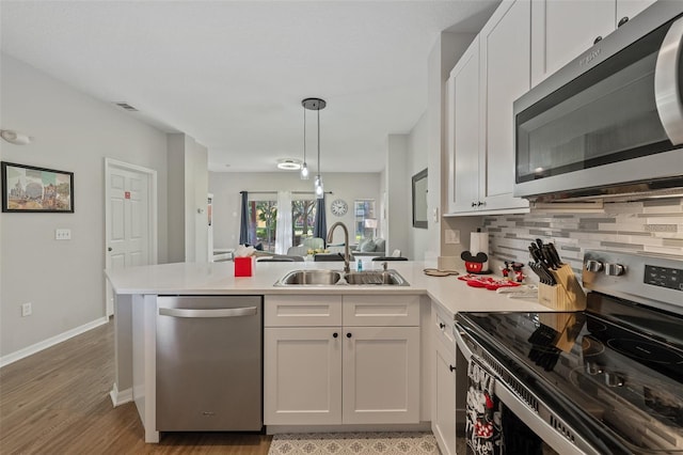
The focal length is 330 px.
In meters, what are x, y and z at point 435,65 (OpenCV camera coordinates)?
(0.71, -1.22, 2.47)

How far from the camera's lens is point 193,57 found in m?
2.74

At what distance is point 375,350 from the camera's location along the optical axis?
1.79 meters

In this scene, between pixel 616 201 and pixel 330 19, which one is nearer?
pixel 616 201

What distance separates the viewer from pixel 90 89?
347 cm

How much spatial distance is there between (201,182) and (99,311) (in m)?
2.67

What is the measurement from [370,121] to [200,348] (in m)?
3.63

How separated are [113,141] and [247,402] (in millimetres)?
3821

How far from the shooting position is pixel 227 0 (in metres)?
2.05

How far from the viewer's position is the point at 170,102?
3.76 metres

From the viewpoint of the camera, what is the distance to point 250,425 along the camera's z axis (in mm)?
1798

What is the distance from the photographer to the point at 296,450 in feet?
5.76

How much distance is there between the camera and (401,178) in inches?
207

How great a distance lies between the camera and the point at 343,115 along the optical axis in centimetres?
423

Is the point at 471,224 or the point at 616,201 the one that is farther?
the point at 471,224

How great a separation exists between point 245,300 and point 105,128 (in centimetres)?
354

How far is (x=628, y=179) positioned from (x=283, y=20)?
225cm

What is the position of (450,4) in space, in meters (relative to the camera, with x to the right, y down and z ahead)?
(0.70, -1.42, 2.08)

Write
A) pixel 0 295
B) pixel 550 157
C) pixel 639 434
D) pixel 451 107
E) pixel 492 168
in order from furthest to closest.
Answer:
pixel 0 295
pixel 451 107
pixel 492 168
pixel 550 157
pixel 639 434

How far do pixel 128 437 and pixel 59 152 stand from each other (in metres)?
2.92

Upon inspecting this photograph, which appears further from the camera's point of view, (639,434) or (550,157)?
(550,157)

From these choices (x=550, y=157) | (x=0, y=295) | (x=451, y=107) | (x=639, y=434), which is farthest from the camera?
(x=0, y=295)

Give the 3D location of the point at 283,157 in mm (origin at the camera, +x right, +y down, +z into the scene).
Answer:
(-1213, -1458, 6816)
